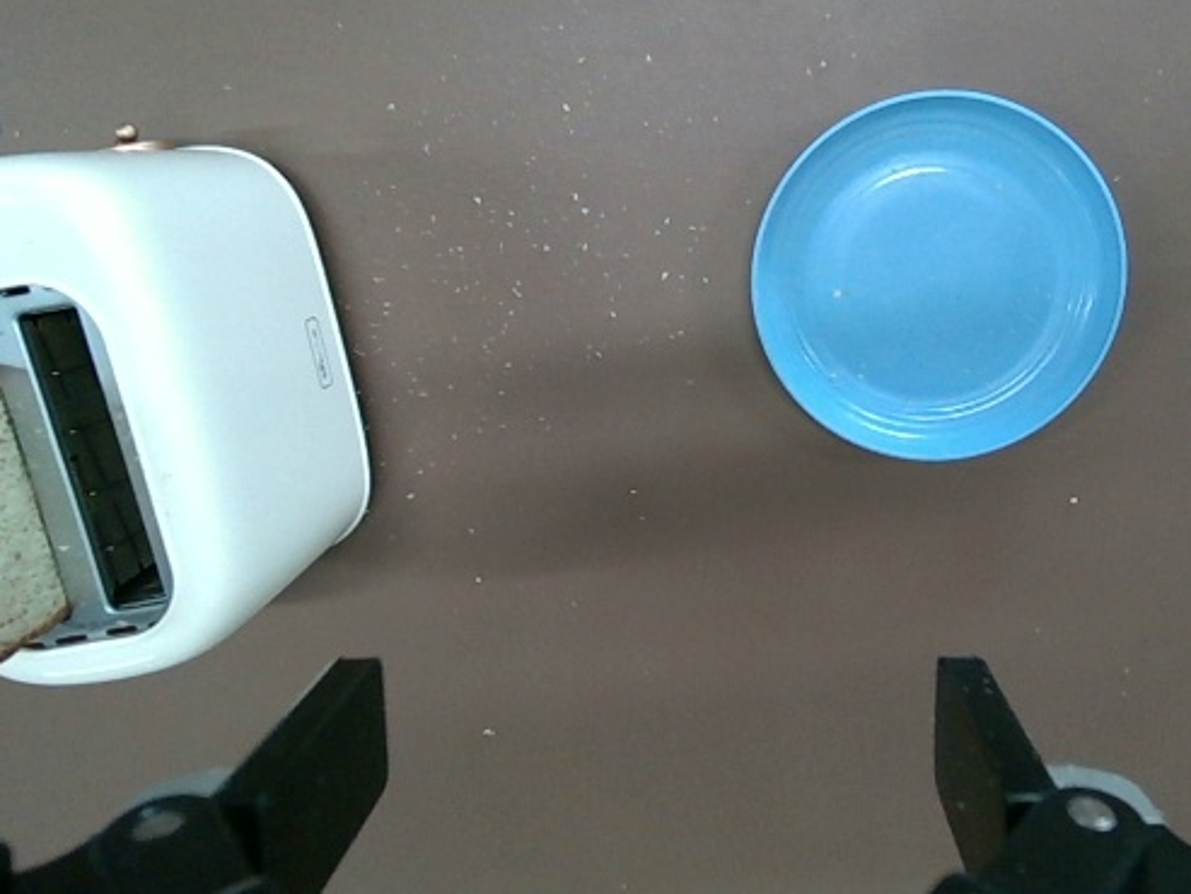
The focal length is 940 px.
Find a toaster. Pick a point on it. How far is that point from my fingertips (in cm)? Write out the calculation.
Where the fingertips would meet: at (664, 678), depth ≈ 16.4 cm
Toaster: at (138, 283), depth ≈ 36.6 cm
Forward = object depth − fingertip depth = 36.6 − 16.4 = 20.2 cm
Right of the fingertips ≈ -22.0 cm
Down from the fingertips ≈ -7.8 cm
Total distance = √(forward² + right² + down²) = √(20.2² + (-22.0)² + (-7.8)²) = 30.9 cm
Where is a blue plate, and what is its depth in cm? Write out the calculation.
Position in the image: (943, 254)
Opposite edges: (752, 276), (1124, 276)
Size in pixels = 1124 − 752 = 372 px
Real size ≈ 19.7 cm
Depth = focal length × real size ÷ size in pixels = 940 × 19.7 ÷ 372 = 49.8 cm
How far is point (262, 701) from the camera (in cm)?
57.2
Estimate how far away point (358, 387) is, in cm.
53.4
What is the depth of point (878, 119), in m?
0.488
